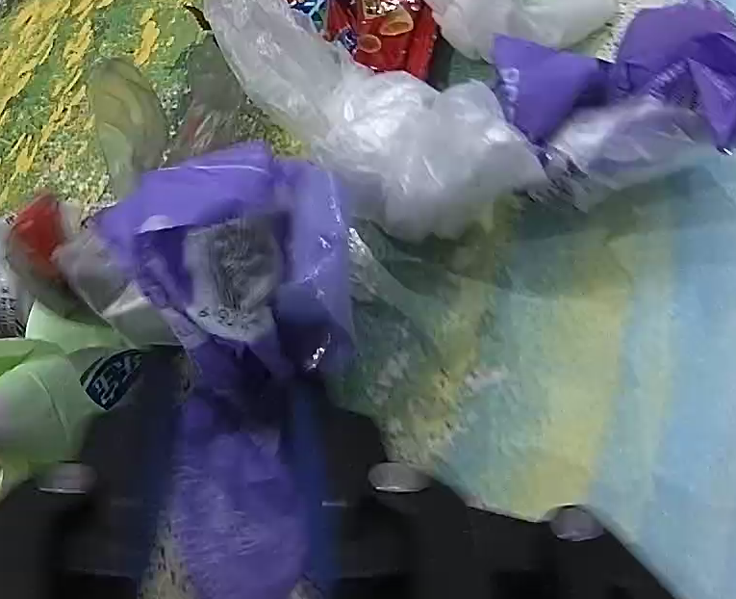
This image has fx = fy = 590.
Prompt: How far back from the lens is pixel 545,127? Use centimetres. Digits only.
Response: 11.4

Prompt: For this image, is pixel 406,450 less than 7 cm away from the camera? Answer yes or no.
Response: No.

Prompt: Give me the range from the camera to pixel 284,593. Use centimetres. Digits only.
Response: 10.3

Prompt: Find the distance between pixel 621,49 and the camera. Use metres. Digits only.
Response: 0.110

